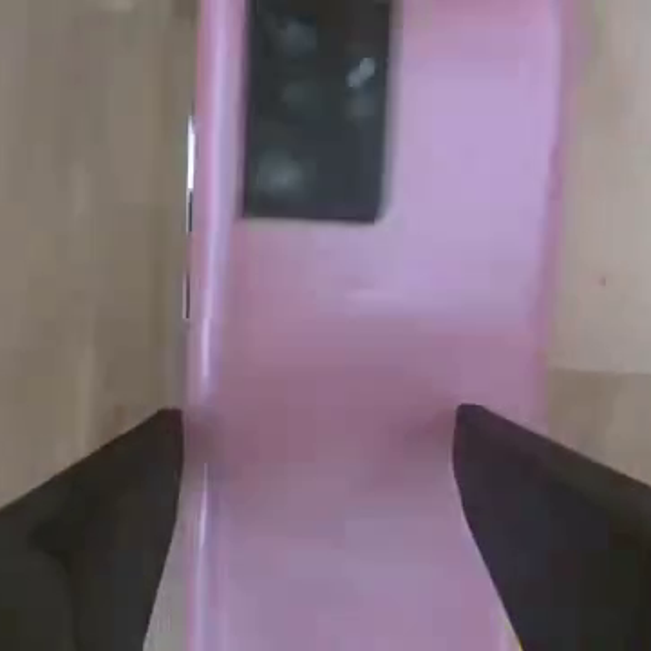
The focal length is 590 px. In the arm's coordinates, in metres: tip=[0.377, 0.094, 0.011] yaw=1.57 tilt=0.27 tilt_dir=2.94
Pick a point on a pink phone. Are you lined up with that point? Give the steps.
Pink phone: at (377, 114)
Spot straight below the gripper: (318, 428)
Offset right in the picture ~ 0.009 m
Offset up in the picture ~ 0.056 m
Picture right, in the arm's axes = (cos(yaw), sin(yaw)) = (cos(1.57), sin(1.57)) = (0.001, 1.000)
Picture up, in the arm's axes = (-sin(yaw), cos(yaw)) = (-1.000, 0.001)
Move = offset right * picture right + offset up * picture up = 0.009 * (0.001, 1.000) + 0.056 * (-1.000, 0.001) = (-0.056, 0.009) m
New position = tip + move = (0.377, 0.094) + (-0.056, 0.009) = (0.321, 0.103) m
Length of the move = sqrt((-0.056)**2 + 0.009**2) = 0.057 m
Lined up (within 0.02 m)? 0.057 >= 0.02, so no
